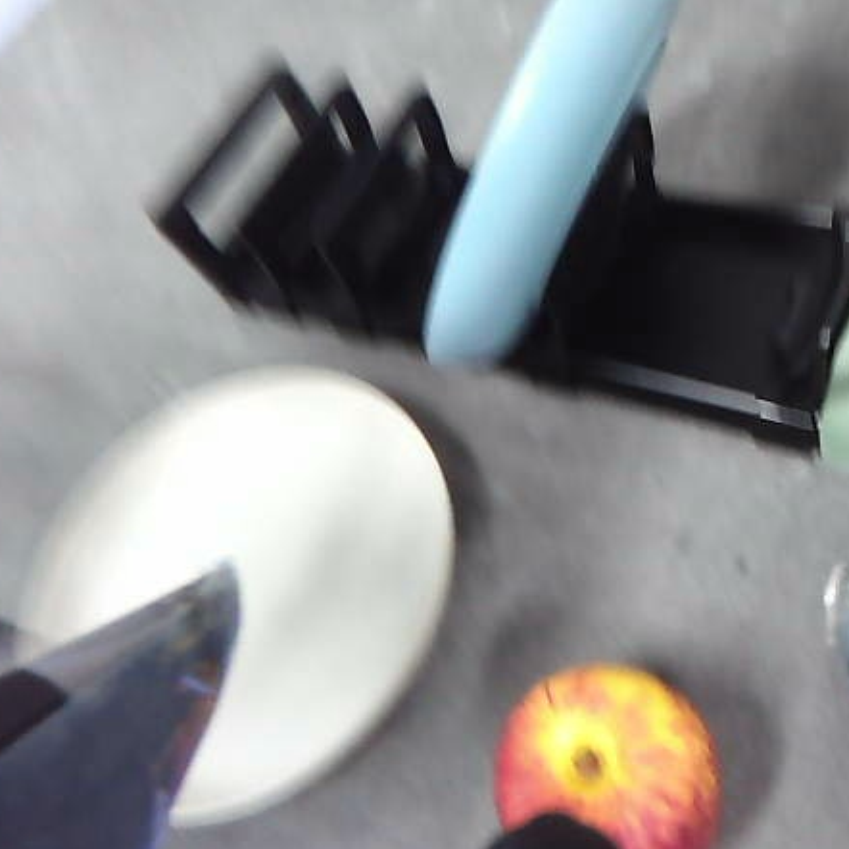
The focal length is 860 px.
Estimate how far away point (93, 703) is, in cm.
9.3
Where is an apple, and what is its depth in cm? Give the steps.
Location: (604, 748)
Endpoints: (507, 719), (719, 814)
Size in the image = √((719 − 507)² + (814 − 719)²) = 232 px
Physical size ≈ 7.1 cm
Depth = focal length × physical size ÷ size in the image = 860 × 7.1 ÷ 232 = 26.3 cm
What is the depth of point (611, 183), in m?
0.373
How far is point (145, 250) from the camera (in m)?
0.543
